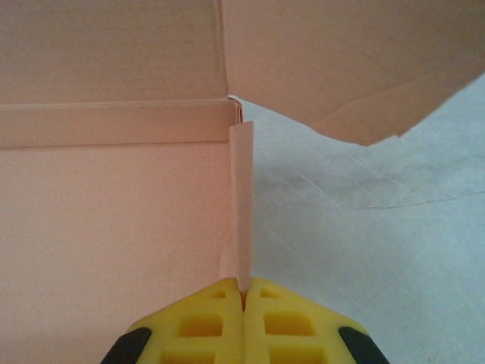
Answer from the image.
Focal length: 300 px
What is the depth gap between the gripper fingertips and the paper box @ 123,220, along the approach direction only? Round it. About 4 cm.
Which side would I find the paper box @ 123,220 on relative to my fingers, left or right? Left, judging by the image.
